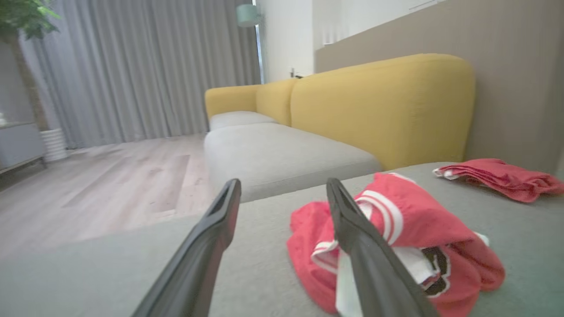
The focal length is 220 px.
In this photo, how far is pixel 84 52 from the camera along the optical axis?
274.8cm

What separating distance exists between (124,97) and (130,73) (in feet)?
1.18

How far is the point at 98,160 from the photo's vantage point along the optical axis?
2.29 m

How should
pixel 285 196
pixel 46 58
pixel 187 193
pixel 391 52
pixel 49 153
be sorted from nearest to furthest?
1. pixel 285 196
2. pixel 391 52
3. pixel 187 193
4. pixel 49 153
5. pixel 46 58

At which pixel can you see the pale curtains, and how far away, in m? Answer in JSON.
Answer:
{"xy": [132, 66], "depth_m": 2.977}

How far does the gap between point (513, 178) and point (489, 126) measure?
539mm

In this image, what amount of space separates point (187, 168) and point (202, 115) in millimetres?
1885

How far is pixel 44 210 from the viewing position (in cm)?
126.8

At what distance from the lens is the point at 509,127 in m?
0.69

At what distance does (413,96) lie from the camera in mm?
692

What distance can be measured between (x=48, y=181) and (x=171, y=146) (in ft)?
3.88

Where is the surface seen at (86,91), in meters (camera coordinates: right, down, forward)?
(-2.703, -1.061, 2.867)

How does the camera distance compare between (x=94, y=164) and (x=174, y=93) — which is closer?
(x=94, y=164)

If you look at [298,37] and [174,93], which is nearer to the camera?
[298,37]

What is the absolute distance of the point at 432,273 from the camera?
0.18 metres

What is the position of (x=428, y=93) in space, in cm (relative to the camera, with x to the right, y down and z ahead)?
(46.6, -23.8, 67.5)

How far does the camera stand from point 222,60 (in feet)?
10.98

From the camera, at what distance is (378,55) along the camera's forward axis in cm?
118.8
